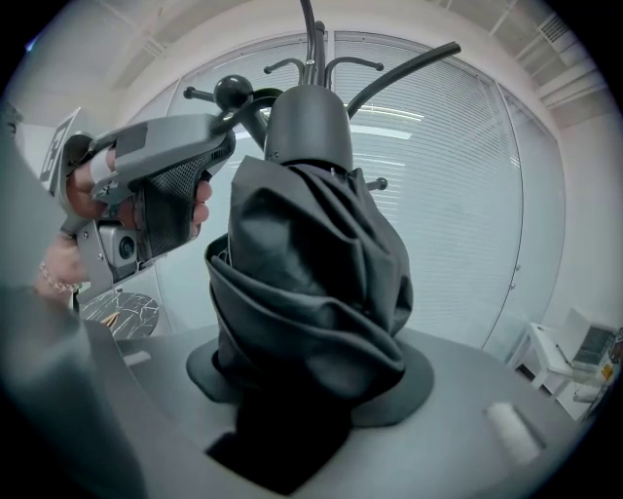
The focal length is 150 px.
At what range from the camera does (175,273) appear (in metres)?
0.727
